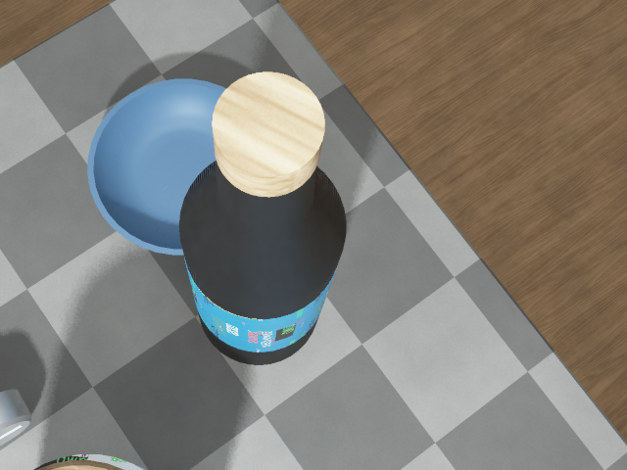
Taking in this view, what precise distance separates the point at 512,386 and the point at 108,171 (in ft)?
0.745

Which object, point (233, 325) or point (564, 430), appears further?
point (564, 430)

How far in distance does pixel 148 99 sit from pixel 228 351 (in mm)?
137

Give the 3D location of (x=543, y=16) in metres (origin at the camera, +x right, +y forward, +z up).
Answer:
(0.358, 1.495, 0.341)

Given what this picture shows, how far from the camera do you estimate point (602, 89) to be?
4.810 feet

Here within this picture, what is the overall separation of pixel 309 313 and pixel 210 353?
0.102m

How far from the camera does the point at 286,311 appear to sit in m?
0.352

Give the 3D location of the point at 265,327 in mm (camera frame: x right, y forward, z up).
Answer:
(-19, 373, -36)

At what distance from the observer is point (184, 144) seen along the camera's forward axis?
1.618ft

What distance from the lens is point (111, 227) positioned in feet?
1.583

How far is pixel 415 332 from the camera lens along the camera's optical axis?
478 mm

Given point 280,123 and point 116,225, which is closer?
point 280,123

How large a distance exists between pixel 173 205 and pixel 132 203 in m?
0.020

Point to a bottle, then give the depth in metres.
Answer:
(263, 221), 0.289 metres

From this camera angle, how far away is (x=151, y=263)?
47.9cm

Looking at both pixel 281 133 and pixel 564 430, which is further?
pixel 564 430

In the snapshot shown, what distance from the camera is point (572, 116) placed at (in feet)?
4.758

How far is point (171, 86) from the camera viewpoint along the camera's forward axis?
486 millimetres
